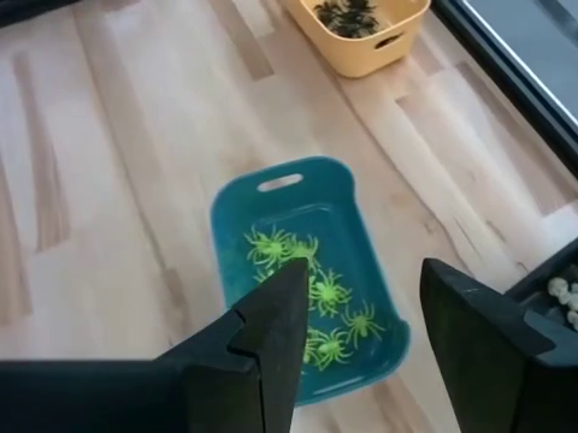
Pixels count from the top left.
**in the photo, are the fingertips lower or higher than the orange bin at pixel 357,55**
Lower.

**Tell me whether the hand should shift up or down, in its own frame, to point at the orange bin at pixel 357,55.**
up

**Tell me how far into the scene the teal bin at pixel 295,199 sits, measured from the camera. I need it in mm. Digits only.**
313

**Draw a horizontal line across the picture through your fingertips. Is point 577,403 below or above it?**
Below.

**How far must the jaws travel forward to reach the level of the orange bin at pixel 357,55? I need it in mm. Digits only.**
283

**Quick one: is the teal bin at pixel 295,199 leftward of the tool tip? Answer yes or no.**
Yes.

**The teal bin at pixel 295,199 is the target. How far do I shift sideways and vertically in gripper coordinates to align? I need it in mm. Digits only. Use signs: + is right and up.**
[-44, -41]

